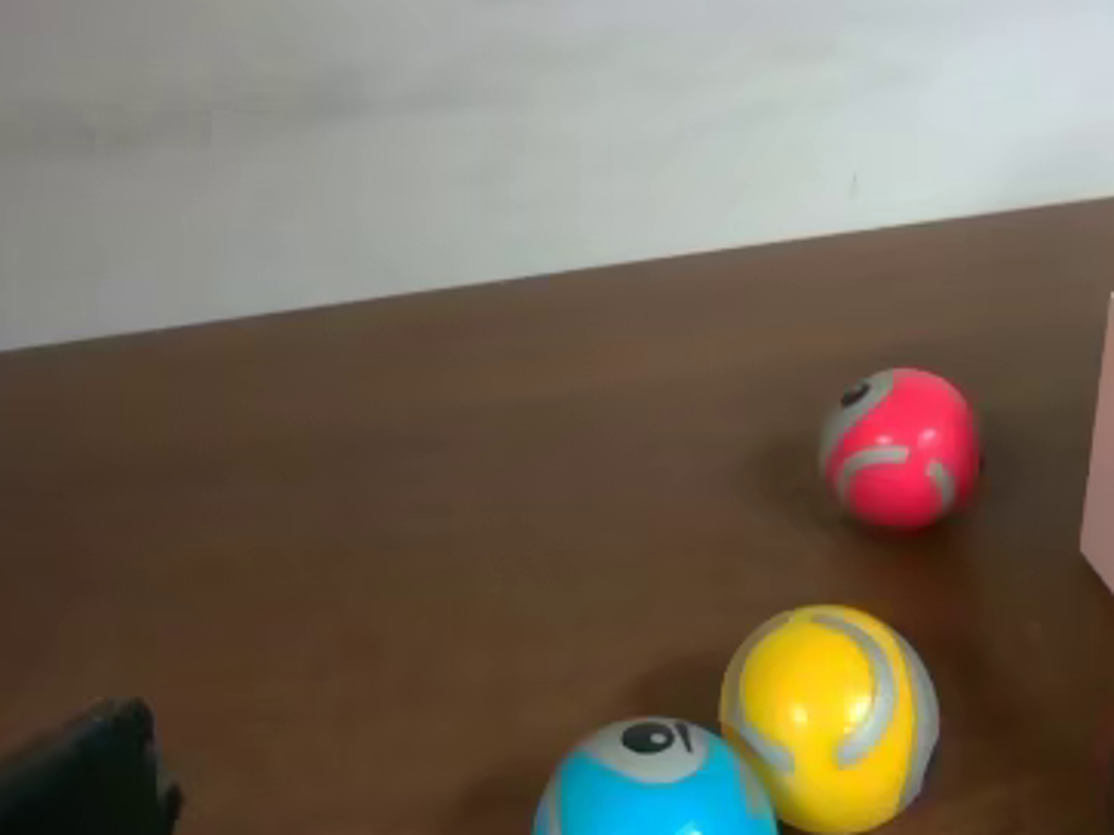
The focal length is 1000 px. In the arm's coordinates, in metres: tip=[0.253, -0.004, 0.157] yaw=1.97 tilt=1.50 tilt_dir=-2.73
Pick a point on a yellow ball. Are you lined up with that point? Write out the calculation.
Yellow ball: pixel (827, 686)
Where the gripper would land if lowered straight down: below the picture
Error right in the picture ≈ 0.030 m
Error up in the picture ≈ 0.114 m
Picture right, in the arm's axes = (cos(yaw), sin(yaw)) = (cos(1.97), sin(1.97)) = (-0.389, 0.921)
Picture up, in the arm's axes = (-sin(yaw), cos(yaw)) = (-0.921, -0.389)
Move = error right × picture right + error up × picture up = 0.030 × (-0.389, 0.921) + 0.114 × (-0.921, -0.389) = (-0.117, -0.017) m
Target = tip + move = (0.253, -0.004) + (-0.117, -0.017) = (0.136, -0.021) m
Length of the move = √((-0.117)² + (-0.017)²) = 0.118 m
Lined up (within 0.02 m)? 0.118 ≥ 0.02, so no
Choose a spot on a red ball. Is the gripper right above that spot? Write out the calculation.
Red ball: pixel (903, 446)
Where the gripper would land if lowered straight down: below the picture
Error right in the picture ≈ 0.073 m
Error up in the picture ≈ 0.227 m
Picture right, in the arm's axes = (cos(yaw), sin(yaw)) = (cos(1.97), sin(1.97)) = (-0.389, 0.921)
Picture up, in the arm's axes = (-sin(yaw), cos(yaw)) = (-0.921, -0.389)
Move = error right × picture right + error up × picture up = 0.073 × (-0.389, 0.921) + 0.227 × (-0.921, -0.389) = (-0.237, -0.021) m
Target = tip + move = (0.253, -0.004) + (-0.237, -0.021) = (0.016, -0.025) m
Length of the move = √((-0.237)² + (-0.021)²) = 0.238 m
Lined up (within 0.02 m)? 0.238 ≥ 0.02, so no
